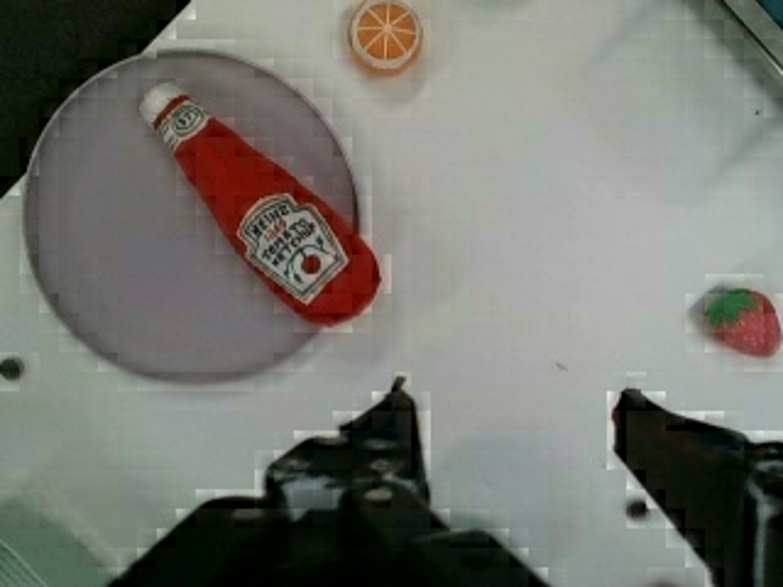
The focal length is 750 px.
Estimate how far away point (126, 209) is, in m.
0.525
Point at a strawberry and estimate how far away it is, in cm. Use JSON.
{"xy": [742, 321], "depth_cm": 56.6}
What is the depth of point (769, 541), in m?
0.119
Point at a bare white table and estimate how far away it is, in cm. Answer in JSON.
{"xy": [529, 221], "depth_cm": 55.8}
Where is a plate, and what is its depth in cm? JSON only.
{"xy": [101, 282], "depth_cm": 52.4}
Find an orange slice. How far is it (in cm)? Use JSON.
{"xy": [385, 33], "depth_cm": 53.4}
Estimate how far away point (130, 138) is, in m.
0.529
